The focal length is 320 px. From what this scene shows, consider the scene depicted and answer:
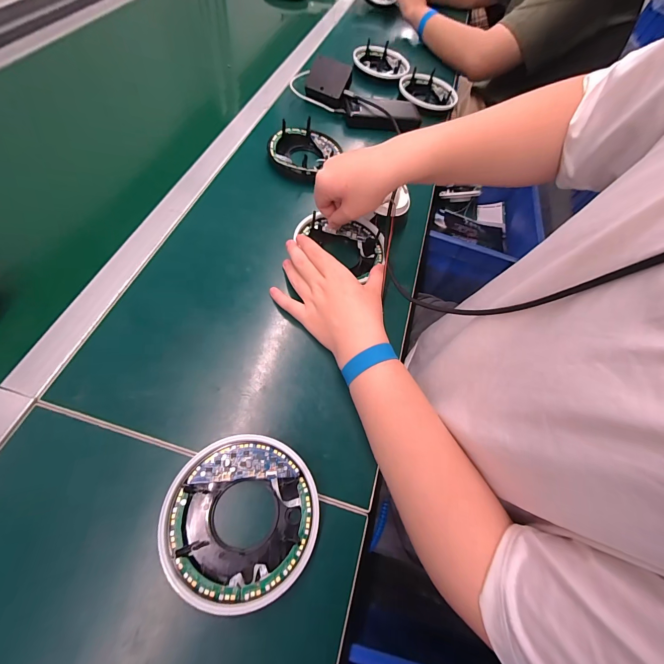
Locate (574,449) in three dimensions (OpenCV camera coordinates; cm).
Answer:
(15.2, 7.4, 20.2)

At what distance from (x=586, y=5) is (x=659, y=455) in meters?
1.013

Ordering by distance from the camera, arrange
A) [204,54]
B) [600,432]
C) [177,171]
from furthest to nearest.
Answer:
[177,171], [204,54], [600,432]

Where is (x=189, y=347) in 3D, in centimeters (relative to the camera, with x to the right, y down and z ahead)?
(-16.6, 1.9, 37.6)

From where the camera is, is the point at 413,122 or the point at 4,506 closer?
the point at 4,506

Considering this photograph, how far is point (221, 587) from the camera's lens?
26.5cm

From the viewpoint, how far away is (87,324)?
0.364m

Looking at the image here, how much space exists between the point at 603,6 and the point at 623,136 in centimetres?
77.1

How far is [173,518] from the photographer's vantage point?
0.281m

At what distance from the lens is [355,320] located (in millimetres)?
350

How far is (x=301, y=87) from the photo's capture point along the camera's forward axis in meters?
0.628

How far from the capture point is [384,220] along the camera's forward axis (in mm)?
472

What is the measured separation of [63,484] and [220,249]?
30.7cm

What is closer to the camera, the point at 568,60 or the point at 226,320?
the point at 226,320

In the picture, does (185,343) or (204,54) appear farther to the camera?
(204,54)

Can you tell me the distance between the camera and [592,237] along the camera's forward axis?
0.229m

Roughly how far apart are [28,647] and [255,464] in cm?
20.8

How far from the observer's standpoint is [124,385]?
34.3 centimetres

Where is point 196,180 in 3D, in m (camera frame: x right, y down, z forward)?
(-0.210, -0.235, 0.501)

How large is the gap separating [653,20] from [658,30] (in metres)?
0.053

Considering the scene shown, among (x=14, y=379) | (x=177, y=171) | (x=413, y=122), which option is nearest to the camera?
(x=14, y=379)

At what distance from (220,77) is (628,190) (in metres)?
1.687

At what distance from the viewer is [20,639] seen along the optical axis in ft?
0.819
